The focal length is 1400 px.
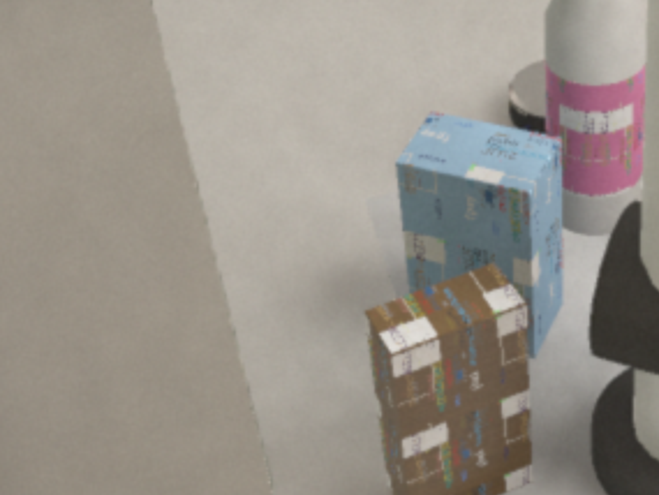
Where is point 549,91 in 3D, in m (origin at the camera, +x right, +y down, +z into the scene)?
(0.168, -0.119, 1.062)

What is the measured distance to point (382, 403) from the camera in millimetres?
890

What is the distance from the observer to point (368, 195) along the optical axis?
3.918 ft

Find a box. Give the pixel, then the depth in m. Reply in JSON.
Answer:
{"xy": [452, 394], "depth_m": 0.864}

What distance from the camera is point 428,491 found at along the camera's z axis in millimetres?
915

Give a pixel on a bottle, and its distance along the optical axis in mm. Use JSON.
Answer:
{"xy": [597, 65], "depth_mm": 1013}

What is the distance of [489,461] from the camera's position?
921 mm

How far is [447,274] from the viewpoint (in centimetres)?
101.7

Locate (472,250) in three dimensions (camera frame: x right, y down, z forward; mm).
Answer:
(101, 2, 989)

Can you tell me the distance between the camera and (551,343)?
1.045 metres

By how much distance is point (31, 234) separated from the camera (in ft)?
8.513

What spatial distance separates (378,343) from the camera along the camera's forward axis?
844mm
